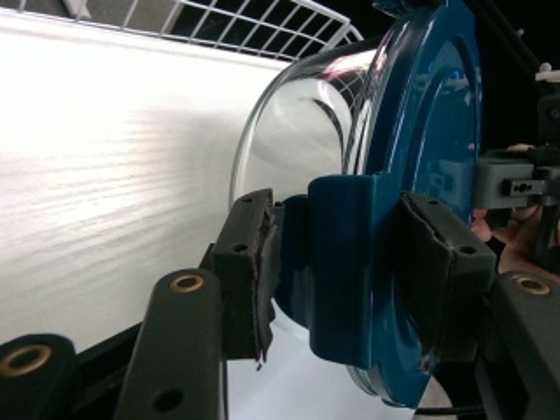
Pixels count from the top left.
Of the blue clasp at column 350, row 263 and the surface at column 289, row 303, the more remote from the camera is the surface at column 289, row 303.
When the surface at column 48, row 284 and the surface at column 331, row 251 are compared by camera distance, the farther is the surface at column 48, row 284.
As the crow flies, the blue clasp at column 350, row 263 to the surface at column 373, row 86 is 52 millimeters.
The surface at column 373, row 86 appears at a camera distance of 111 millimeters.
